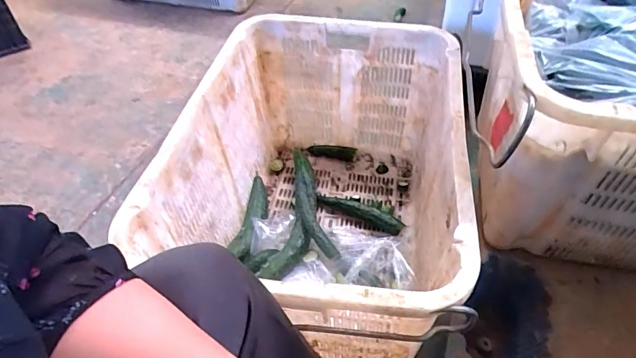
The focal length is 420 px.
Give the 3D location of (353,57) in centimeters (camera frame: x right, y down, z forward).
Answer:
(8.3, -27.5, 97.0)

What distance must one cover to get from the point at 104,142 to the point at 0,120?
0.335 meters

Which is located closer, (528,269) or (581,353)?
(581,353)

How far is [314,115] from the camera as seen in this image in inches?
43.53

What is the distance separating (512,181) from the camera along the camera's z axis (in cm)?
63.7

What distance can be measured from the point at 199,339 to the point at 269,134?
813 mm

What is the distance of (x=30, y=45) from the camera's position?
1.450 metres

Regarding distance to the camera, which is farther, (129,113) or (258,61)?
(129,113)

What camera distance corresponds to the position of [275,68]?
1.015 m

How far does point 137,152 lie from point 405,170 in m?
0.714

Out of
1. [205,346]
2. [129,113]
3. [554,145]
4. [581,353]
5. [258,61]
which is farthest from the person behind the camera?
[129,113]

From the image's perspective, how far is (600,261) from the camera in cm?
69.9

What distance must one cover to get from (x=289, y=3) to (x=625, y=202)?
5.083ft

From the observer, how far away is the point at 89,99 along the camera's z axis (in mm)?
1326

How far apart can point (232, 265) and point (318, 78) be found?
70.2 cm

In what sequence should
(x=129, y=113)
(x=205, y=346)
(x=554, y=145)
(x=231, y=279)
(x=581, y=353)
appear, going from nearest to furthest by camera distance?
(x=205, y=346) → (x=231, y=279) → (x=554, y=145) → (x=581, y=353) → (x=129, y=113)

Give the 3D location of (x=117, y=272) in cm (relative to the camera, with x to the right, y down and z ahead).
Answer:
(-15.9, 7.5, 34.4)

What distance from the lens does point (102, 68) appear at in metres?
1.382

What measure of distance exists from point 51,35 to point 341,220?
3.913 ft

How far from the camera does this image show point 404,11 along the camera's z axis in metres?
1.826

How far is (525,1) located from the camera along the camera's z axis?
2.754 ft

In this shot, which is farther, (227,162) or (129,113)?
(129,113)

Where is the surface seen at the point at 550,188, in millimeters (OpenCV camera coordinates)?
(347, 14, 606)
